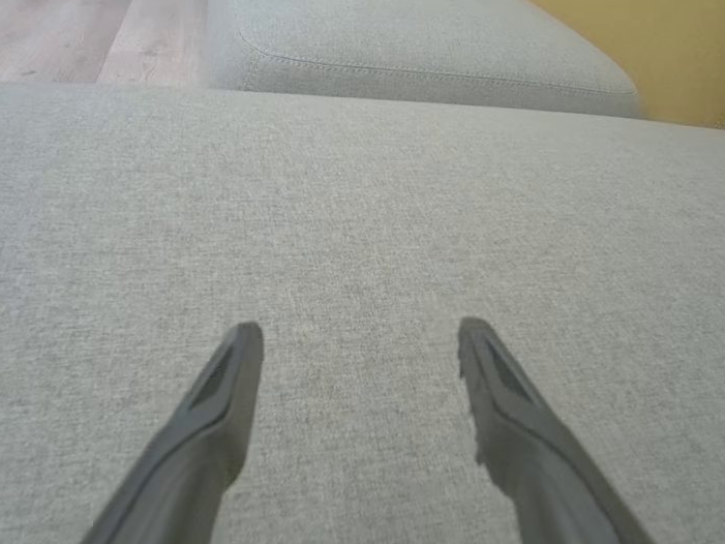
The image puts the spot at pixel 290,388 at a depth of one hundred sixty-three millimetres.
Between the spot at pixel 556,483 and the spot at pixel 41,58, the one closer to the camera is the spot at pixel 556,483.
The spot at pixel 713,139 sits four hundred thirty-four millimetres from the camera.
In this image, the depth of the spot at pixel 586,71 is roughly six hundred sixty-three millimetres.
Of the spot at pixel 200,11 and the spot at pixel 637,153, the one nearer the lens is the spot at pixel 637,153.
